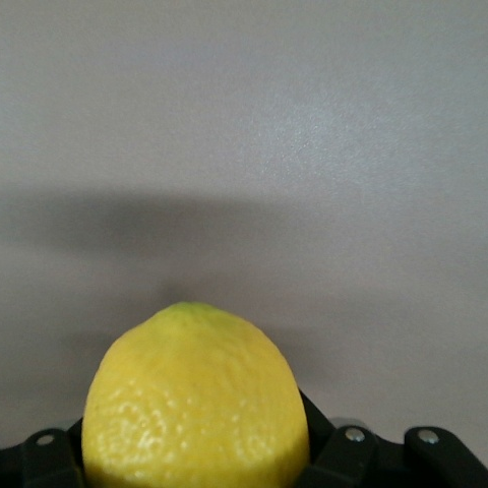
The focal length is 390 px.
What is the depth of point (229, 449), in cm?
9.5
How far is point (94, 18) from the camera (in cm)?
19.8
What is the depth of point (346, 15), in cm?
19.3
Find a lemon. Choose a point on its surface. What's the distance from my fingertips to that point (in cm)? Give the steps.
Where the fingertips would meet: pixel (210, 388), depth ≈ 16.4 cm
Lemon: pixel (194, 406), depth ≈ 9.8 cm
Forward = object depth - fingertip depth = 9.8 - 16.4 = -6.6 cm
Right of the fingertips ≈ 0.0 cm
Down from the fingertips ≈ -1.9 cm
Total distance = √(forward² + right² + down²) = √((-6.6)² + 0.0² + (-1.9)²) = 6.9 cm
